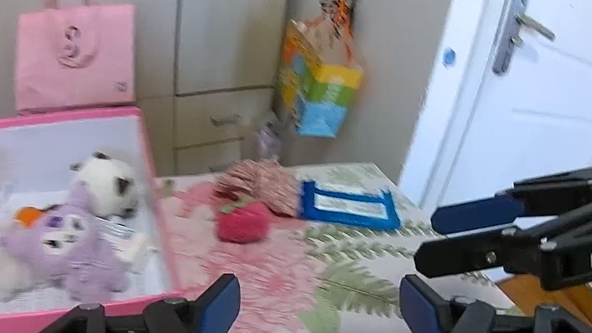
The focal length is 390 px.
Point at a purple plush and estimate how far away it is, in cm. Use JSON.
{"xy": [64, 246], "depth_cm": 28.6}
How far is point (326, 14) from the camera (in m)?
0.888
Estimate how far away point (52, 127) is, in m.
0.367
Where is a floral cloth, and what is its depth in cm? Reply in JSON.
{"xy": [318, 319], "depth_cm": 35.3}
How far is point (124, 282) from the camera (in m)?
0.329
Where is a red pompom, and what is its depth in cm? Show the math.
Pixel: (246, 223)
Edge pixels: (217, 222), (270, 222)
Size in the image = 270 − 217 = 53 px
True size ≈ 5.8 cm
Distance from the camera = focal length × true size ÷ size in the image = 390 × 5.8 ÷ 53 = 42.7 cm
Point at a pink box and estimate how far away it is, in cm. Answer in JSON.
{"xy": [17, 162], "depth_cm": 36.3}
